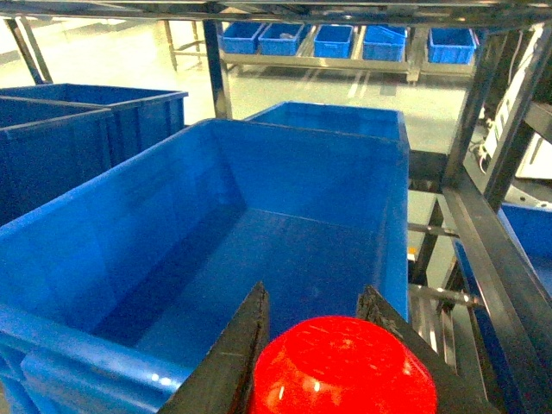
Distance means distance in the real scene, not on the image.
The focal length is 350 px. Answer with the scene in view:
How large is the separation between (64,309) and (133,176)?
6.28 inches

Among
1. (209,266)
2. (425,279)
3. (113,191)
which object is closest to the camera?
(113,191)

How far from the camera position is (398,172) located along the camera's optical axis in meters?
0.418

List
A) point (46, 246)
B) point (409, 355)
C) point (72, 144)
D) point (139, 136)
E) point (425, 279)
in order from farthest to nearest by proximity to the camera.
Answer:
1. point (425, 279)
2. point (139, 136)
3. point (72, 144)
4. point (46, 246)
5. point (409, 355)

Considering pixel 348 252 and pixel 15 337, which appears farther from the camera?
pixel 348 252

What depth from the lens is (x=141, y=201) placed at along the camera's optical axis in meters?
0.431

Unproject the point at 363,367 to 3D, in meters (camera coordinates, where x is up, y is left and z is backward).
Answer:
(-0.027, -0.015, -0.061)

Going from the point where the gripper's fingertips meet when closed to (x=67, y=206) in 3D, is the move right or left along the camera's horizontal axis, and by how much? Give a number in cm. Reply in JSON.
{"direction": "left", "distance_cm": 21.0}

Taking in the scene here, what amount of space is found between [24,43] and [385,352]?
138.1 centimetres

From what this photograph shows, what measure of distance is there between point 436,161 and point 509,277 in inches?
17.92

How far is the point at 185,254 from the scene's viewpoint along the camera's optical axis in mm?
520

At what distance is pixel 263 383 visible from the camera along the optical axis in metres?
0.067

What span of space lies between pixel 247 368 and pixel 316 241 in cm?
48.8

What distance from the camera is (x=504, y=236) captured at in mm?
574

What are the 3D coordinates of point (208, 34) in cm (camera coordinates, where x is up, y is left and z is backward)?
(46.8, 18.6, -88.3)

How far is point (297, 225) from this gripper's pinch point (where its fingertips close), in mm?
492

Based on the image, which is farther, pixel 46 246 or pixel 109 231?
pixel 109 231

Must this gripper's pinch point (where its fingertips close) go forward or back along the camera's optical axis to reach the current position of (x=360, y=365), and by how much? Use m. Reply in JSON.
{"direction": "back", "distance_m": 0.041}

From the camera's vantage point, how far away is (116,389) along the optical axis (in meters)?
0.185

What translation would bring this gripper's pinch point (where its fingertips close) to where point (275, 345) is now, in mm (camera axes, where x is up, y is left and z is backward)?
(-4, 10, 30)

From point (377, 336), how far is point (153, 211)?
0.435 m

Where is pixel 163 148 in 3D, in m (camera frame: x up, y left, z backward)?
(0.089, 0.156, -0.458)

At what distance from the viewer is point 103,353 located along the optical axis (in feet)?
0.608

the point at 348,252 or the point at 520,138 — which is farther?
the point at 520,138

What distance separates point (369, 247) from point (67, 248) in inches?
15.90

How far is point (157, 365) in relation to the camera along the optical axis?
179 mm

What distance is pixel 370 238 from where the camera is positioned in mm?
561
